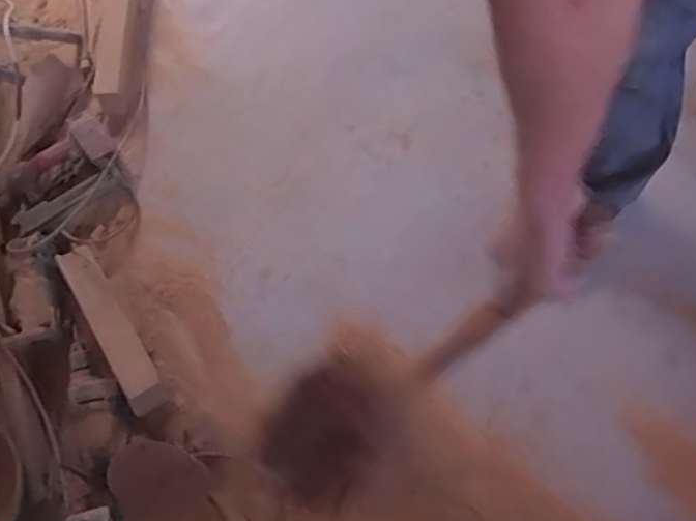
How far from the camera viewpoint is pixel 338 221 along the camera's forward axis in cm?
114.8

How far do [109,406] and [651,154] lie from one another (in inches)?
38.63

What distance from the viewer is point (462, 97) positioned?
1.20 m

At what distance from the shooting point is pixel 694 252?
1102 mm

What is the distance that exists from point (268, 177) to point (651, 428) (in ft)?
2.76

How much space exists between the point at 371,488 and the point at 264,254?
0.46 m

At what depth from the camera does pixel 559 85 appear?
38.5 centimetres

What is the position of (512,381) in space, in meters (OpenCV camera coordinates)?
(0.280, 0.206, 1.029)

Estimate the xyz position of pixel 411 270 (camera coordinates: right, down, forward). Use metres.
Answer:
(0.112, 0.018, 1.062)

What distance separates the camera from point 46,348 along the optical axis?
1.07 meters

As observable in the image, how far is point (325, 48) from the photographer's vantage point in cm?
128.6

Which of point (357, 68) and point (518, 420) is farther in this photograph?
point (357, 68)

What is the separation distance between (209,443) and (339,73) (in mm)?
772

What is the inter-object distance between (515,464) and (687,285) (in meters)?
0.46

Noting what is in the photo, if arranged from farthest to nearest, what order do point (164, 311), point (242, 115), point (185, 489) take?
point (242, 115), point (164, 311), point (185, 489)

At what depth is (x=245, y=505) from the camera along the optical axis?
1.00m

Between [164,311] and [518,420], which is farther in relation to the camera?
[164,311]

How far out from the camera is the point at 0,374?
1126 mm

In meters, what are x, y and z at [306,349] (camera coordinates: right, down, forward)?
(-0.072, 0.153, 1.046)

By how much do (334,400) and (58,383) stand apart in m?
0.47

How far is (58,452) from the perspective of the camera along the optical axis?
3.454 feet

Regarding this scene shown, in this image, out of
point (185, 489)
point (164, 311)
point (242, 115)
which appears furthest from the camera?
point (242, 115)

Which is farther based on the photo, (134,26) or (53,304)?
(134,26)
